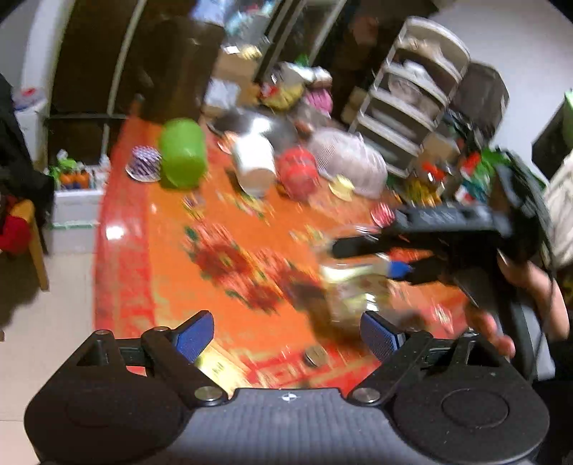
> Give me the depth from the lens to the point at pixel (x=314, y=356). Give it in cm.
20.8 centimeters
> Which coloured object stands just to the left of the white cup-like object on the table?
The green one
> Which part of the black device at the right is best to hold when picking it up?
Its handle
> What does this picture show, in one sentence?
A black gripper with blue tips reaches over a cluttered table with an orange and red floral covering, while a person at the right holds a black device and shelves stand in the background.
